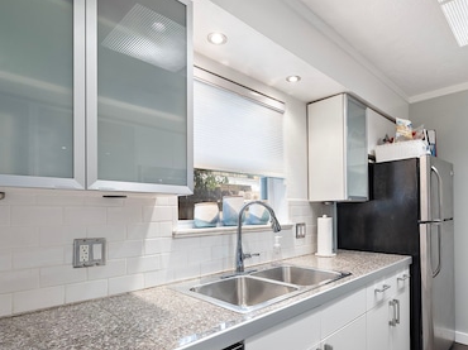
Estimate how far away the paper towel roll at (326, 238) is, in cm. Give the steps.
Edges: (325, 214), (325, 257)
Real size ≈ 32.6 cm
Size in the image = 257 - 214 = 43 px
Focal length ≈ 300 px
Depth = focal length · real size / size in the image = 300 · 32.6 / 43 = 227.4 cm
